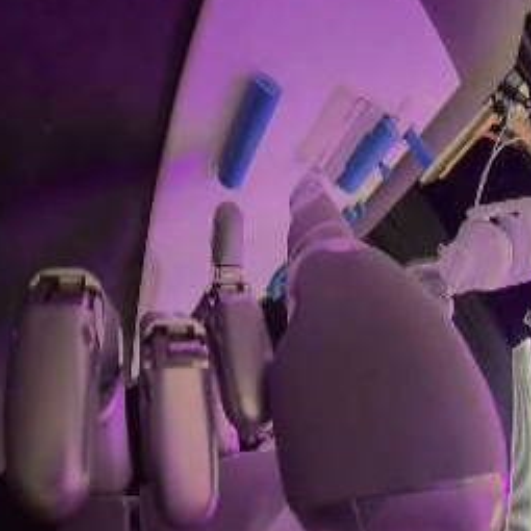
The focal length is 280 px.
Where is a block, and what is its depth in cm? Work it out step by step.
Location: (248, 130)
Endpoints: (225, 181), (268, 80)
Apparent span = sqrt((268 - 225)^2 + (181 - 80)^2) = 110 px
True span ≈ 4.5 cm
Distance from the camera = focal length * true span / apparent span = 280 * 4.5 / 110 = 11.5 cm
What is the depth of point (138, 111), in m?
0.092
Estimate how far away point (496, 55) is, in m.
0.321
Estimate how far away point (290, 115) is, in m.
0.154
